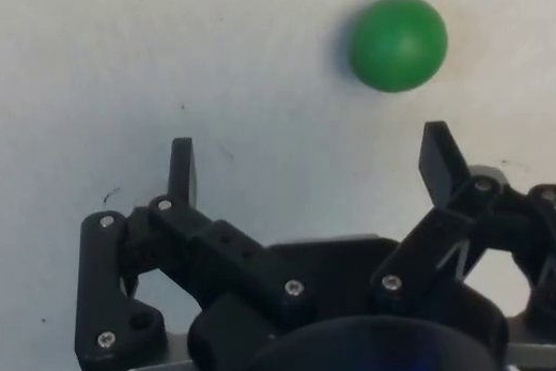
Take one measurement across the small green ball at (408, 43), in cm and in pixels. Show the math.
Actual size: about 4.2 cm
Edge pixels: (350, 43), (447, 43)
Size in pixels = 447 - 350 = 97 px
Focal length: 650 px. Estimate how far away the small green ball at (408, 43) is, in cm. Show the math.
Distance from the camera = focal length * actual size / size in pixels = 650 * 4.2 / 97 = 28.1 cm
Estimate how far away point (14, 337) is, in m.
0.483
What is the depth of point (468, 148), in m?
0.352
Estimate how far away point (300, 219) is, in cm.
39.2
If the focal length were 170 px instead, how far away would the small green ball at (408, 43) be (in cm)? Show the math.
Distance from the camera = focal length * actual size / size in pixels = 170 * 4.2 / 97 = 7.4 cm
